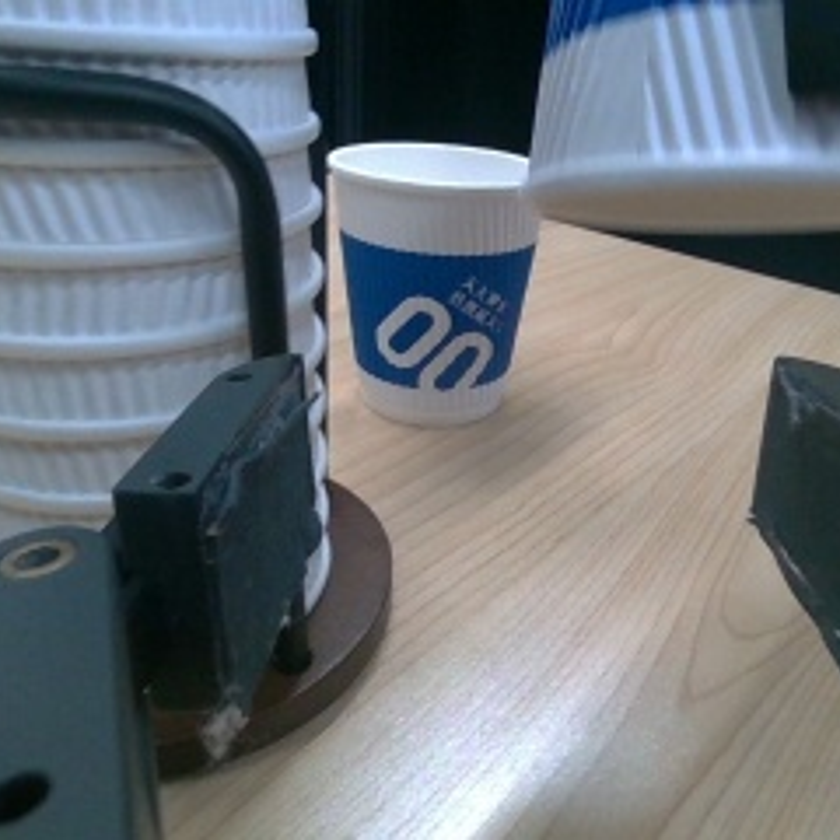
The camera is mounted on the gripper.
(1) Can you estimate how wide the cup near 435,215 actually is?
[a] 0.431 metres
[b] 0.065 metres
[c] 0.230 metres
[d] 0.122 metres
Solution: [b] 0.065 metres
(2) camera to the cup near 435,215 distance pls
[a] 0.239 metres
[b] 0.086 metres
[c] 0.143 metres
Solution: [a] 0.239 metres
(3) What's the real length of the cup near 435,215, longest dimension?
[a] 0.108 metres
[b] 0.197 metres
[c] 0.358 metres
Solution: [a] 0.108 metres
